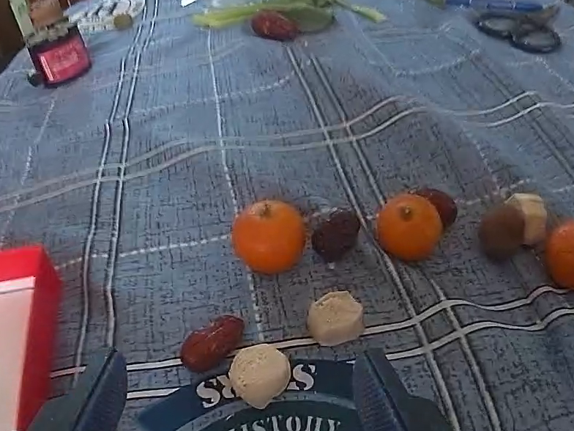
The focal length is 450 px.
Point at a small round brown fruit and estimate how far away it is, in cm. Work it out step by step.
Location: (336, 229)
Endpoints: (316, 252), (354, 213)
Span in pixels = √((354 - 316)² + (252 - 213)²) = 54 px
Real span ≈ 2.6 cm
Distance from the camera = focal length × real span / span in pixels = 450 × 2.6 / 54 = 21.7 cm
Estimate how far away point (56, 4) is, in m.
0.375
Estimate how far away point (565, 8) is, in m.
0.407
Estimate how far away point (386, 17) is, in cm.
41.7
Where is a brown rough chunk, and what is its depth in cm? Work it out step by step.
Location: (217, 339)
Endpoints: (183, 362), (243, 322)
Span in pixels = √((243 - 183)² + (362 - 322)²) = 72 px
Real span ≈ 3.1 cm
Distance from the camera = focal length × real span / span in pixels = 450 × 3.1 / 72 = 19.4 cm
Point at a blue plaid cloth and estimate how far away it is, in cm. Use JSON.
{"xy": [128, 170], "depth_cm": 29.8}
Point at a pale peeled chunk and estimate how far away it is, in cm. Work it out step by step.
Location: (258, 375)
Endpoints: (236, 395), (280, 351)
Span in pixels = √((280 - 236)² + (395 - 351)²) = 62 px
Real span ≈ 2.5 cm
Distance from the camera = focal length × real span / span in pixels = 450 × 2.5 / 62 = 18.1 cm
